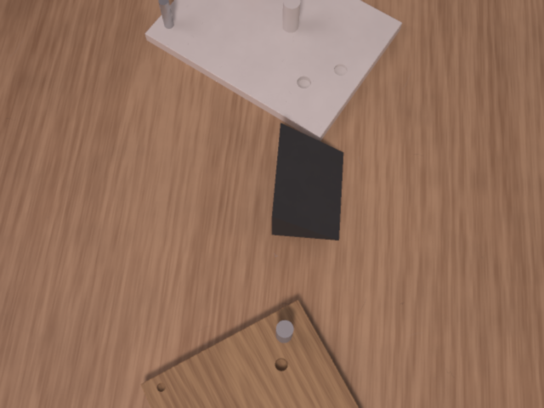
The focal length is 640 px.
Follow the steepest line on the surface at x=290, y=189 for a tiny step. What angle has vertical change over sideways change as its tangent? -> 39 deg
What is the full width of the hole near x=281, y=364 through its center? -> 0.009 m
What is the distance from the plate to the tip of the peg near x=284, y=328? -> 0.024 m
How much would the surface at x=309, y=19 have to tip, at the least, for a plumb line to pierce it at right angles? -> 0 deg
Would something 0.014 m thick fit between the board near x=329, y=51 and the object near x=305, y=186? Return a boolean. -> false
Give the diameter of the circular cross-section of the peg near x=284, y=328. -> 0.012 m
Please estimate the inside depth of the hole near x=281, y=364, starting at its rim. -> 0.007 m
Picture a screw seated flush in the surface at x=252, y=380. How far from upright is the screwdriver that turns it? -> 0 deg
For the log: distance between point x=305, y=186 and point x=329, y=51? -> 0.138 m
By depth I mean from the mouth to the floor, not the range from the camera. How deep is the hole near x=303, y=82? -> 0.005 m
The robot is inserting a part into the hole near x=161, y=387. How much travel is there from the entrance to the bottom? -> 0.004 m
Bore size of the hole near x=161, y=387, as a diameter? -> 0.006 m
